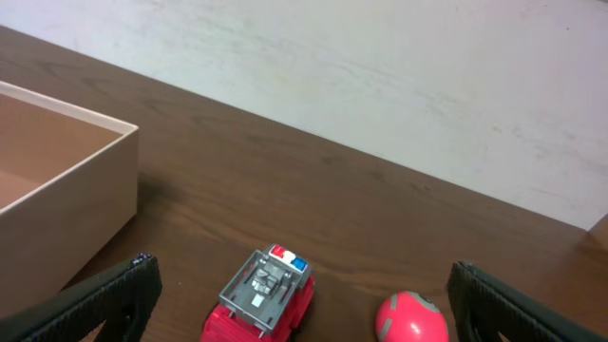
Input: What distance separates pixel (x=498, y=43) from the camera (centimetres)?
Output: about 49.4 centimetres
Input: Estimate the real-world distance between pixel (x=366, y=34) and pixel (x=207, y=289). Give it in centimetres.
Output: about 45.8 centimetres
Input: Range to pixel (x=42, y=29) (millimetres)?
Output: about 609 millimetres
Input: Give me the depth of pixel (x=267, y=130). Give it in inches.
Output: about 22.5 inches
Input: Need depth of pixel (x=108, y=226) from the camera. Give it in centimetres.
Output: about 27.0 centimetres
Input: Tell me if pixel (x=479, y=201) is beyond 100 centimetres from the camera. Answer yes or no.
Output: no
